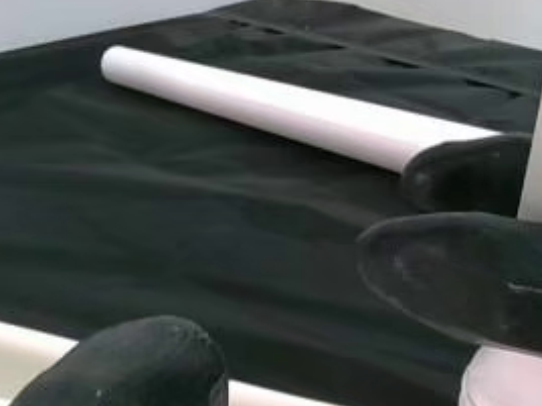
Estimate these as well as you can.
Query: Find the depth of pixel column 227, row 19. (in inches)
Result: I'd estimate 31.8 in.
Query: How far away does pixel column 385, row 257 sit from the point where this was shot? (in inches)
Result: That's 5.8 in.
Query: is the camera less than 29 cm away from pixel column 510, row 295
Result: Yes
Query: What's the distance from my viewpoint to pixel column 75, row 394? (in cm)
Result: Its depth is about 7.3 cm.
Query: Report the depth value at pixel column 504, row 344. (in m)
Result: It's roughly 0.137 m from the lens.
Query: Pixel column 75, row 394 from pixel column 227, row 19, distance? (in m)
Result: Estimated: 0.758 m.
